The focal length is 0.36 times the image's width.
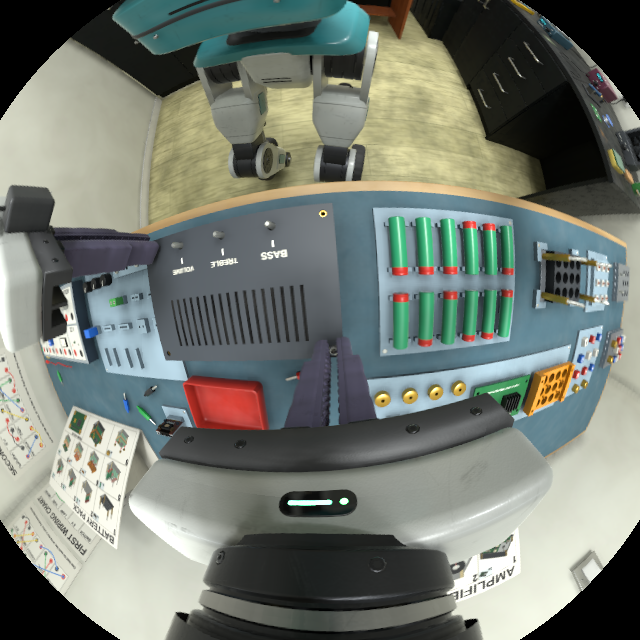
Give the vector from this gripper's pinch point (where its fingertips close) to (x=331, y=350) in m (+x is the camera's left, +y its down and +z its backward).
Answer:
(0.002, 0.000, 0.002)

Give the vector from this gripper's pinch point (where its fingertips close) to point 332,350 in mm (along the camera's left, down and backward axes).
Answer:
(1, 0, 0)

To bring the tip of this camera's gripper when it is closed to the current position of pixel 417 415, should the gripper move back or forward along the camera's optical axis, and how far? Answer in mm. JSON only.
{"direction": "back", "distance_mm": 138}

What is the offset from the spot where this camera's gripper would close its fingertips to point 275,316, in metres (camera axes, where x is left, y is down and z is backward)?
(0.053, -0.031, 0.001)

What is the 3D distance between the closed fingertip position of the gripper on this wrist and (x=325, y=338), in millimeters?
14

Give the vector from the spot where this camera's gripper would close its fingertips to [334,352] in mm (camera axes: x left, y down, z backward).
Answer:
(-1, 2, -1)

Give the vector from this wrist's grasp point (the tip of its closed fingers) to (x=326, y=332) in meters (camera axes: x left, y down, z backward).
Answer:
(0.007, -0.017, 0.000)

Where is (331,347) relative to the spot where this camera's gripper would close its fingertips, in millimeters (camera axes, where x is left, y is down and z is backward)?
(2, -3, 3)

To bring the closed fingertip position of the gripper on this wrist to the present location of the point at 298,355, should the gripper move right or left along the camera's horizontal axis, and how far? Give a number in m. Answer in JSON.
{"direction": "left", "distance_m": 0.033}

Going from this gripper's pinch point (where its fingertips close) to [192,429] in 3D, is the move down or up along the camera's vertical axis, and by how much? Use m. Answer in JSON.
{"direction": "down", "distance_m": 0.018}

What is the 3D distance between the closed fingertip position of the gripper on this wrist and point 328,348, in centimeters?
1.1

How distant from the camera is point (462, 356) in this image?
271 mm

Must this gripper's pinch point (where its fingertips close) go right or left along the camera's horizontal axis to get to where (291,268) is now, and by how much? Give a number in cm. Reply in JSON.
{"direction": "left", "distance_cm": 3.7}

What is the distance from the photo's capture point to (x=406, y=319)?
24.1cm

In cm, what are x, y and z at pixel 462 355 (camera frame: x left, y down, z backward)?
(-19.8, 4.9, -27.1)

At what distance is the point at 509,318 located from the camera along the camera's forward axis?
0.753ft

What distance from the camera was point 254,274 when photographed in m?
0.197
